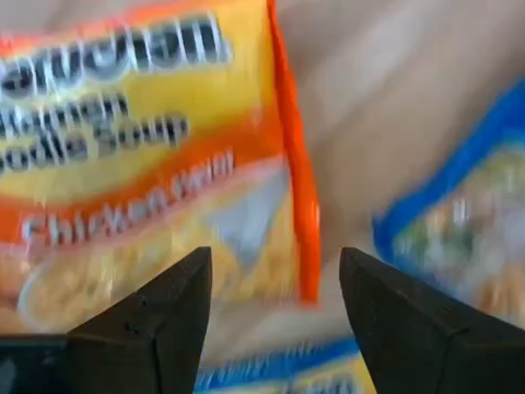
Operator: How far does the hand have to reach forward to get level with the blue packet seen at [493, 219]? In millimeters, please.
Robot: 20
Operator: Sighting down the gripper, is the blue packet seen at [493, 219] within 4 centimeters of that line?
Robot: No
